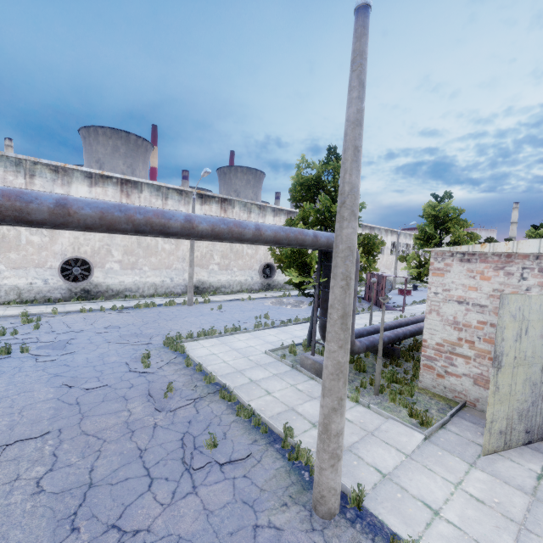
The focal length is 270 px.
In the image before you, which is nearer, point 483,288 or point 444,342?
point 483,288

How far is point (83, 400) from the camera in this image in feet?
25.9

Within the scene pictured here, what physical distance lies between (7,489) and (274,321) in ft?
42.6

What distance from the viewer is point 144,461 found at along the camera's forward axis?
581 centimetres

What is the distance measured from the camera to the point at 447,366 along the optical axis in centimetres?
929

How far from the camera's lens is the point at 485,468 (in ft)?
20.2

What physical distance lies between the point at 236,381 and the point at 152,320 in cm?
959

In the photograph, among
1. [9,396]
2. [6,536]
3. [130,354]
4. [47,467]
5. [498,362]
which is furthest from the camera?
[130,354]

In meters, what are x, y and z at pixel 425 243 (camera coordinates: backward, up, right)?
(-21.55, 2.26, 12.22)

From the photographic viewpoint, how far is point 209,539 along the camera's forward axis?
4.32 m

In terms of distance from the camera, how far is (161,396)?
818 cm

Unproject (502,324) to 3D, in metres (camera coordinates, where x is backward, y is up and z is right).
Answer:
(-6.20, -1.21, 5.28)

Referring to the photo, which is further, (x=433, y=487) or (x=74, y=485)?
(x=433, y=487)

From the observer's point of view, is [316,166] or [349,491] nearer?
[349,491]

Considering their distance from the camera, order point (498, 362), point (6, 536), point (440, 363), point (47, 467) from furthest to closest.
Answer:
point (440, 363) > point (498, 362) > point (47, 467) > point (6, 536)

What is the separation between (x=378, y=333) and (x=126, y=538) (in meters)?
10.6

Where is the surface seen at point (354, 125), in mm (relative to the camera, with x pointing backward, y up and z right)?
(-4379, 2361, 1334)

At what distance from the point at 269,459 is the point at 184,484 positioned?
1.82 meters

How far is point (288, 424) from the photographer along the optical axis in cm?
733

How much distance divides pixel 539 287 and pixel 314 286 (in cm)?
716

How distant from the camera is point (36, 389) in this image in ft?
27.5

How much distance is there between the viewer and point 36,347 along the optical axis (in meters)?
11.6

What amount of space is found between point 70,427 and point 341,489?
6522 mm
